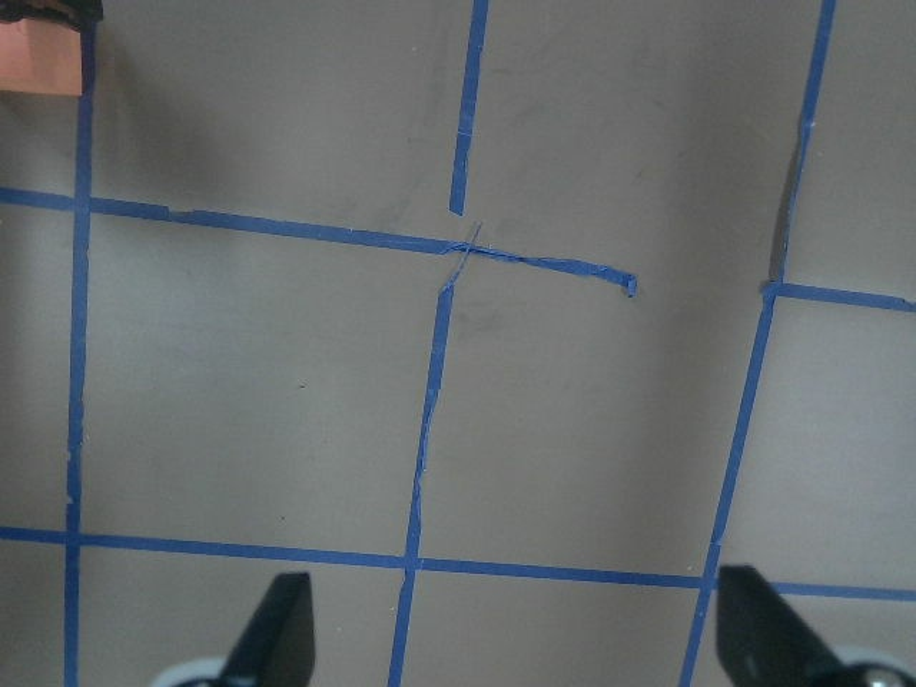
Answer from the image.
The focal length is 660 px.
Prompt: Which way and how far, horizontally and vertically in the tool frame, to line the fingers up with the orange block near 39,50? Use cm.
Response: 25.0 cm left and 20.0 cm up

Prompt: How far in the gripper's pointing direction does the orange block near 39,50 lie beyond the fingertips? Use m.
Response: about 0.228 m

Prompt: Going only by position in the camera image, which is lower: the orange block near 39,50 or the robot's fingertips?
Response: the robot's fingertips

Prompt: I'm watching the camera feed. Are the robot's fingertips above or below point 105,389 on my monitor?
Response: below

